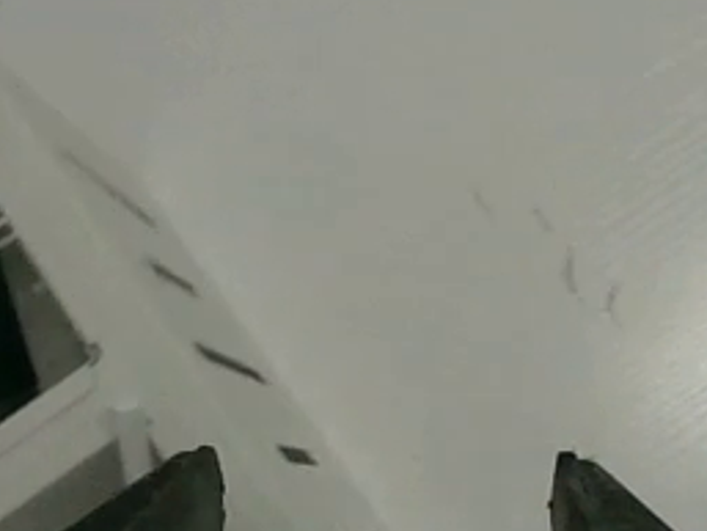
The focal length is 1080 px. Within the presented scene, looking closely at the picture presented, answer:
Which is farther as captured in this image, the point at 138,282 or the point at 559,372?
the point at 559,372

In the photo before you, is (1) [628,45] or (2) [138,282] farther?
(1) [628,45]

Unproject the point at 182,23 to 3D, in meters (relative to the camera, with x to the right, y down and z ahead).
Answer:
(-0.062, -0.088, 0.410)

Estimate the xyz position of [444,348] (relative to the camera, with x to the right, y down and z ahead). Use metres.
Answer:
(0.032, 0.029, 0.372)

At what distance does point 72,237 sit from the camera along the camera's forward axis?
0.854 feet

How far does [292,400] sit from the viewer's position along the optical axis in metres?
0.37

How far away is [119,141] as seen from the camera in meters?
0.41

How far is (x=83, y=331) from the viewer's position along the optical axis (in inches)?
10.05

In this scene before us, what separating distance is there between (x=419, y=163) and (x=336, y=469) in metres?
0.11

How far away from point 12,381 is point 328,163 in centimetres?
14.2

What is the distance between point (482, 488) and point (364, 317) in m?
0.07

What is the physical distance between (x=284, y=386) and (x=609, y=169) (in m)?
0.14

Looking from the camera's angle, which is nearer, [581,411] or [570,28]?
[581,411]

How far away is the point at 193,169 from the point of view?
0.40 metres

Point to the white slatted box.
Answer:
[273, 425]

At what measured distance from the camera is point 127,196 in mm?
343

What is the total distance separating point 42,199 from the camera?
0.864 ft

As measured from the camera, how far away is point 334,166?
0.39 metres
